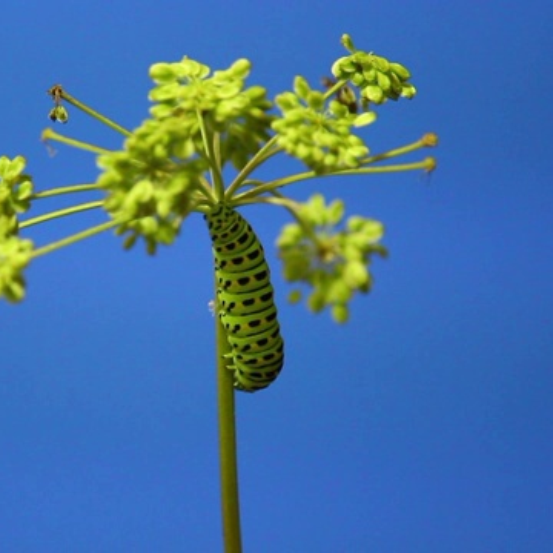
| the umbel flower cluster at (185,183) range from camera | 0.359 m |
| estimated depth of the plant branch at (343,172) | 0.380 m |
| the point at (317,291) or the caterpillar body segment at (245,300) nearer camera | the point at (317,291) |
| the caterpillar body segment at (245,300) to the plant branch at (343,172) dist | 0.036 m |
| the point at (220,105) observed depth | 0.373 m |
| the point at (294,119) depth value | 0.370 m |
